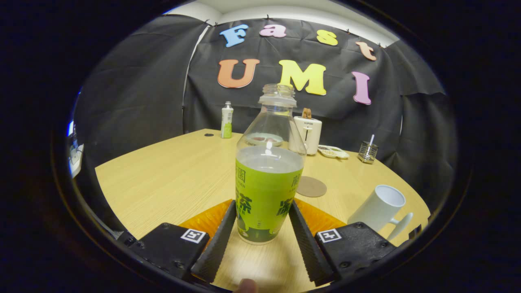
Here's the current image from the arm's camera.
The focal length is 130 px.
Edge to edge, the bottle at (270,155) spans 5.4 cm.
